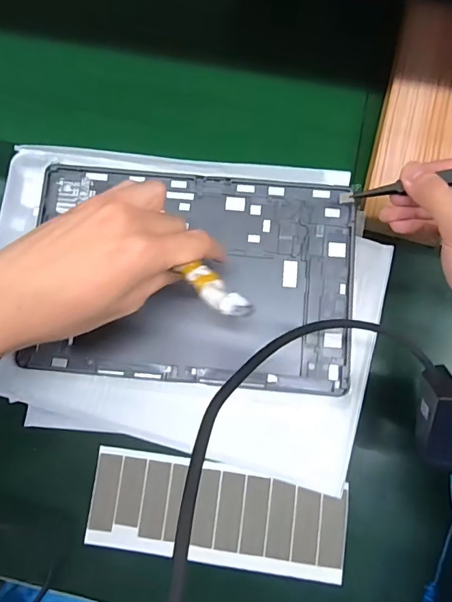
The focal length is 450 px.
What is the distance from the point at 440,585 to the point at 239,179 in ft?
1.199

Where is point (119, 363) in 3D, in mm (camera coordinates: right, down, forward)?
(-84, 49, 350)

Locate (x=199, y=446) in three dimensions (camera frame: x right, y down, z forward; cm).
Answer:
(-1.0, 5.4, 16.7)

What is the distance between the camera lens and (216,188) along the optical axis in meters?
0.366

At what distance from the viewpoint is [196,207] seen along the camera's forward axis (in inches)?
14.43

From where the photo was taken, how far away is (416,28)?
0.437 meters

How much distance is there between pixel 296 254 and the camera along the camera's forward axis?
36.0 cm

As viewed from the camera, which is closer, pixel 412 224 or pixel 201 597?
pixel 412 224

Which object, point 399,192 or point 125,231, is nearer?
point 125,231

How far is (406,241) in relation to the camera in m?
0.423

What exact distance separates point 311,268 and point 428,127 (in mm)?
194

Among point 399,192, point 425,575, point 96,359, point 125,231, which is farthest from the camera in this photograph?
point 425,575

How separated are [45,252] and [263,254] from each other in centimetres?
17.9

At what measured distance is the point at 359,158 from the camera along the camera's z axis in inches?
17.82

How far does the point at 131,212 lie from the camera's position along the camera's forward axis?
0.789 feet

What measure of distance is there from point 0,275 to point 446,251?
268 mm

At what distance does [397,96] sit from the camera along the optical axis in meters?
0.429

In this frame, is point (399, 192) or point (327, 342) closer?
point (399, 192)

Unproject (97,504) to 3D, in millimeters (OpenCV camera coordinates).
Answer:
(-113, 178, 392)

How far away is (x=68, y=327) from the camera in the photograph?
0.238 m

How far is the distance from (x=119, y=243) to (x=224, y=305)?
0.065 meters

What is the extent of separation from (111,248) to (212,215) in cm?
14.8

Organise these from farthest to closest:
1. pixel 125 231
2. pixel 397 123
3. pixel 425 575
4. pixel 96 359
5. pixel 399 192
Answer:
1. pixel 397 123
2. pixel 425 575
3. pixel 96 359
4. pixel 399 192
5. pixel 125 231
